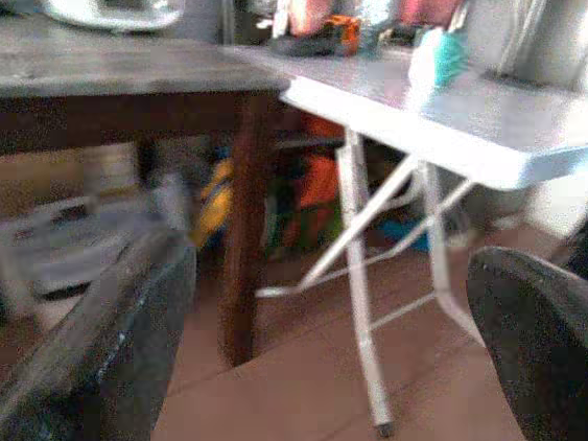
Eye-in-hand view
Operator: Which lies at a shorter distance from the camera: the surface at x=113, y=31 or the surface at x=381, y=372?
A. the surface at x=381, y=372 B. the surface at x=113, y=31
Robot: B
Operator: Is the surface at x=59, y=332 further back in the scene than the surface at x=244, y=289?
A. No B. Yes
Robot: A
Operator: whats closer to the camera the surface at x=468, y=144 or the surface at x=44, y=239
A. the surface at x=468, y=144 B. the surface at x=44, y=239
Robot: A
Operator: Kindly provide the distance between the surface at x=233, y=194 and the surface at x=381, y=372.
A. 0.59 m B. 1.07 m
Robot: A
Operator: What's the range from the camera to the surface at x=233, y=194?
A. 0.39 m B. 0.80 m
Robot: B
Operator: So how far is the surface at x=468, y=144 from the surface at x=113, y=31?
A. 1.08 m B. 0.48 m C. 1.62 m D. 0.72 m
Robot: D
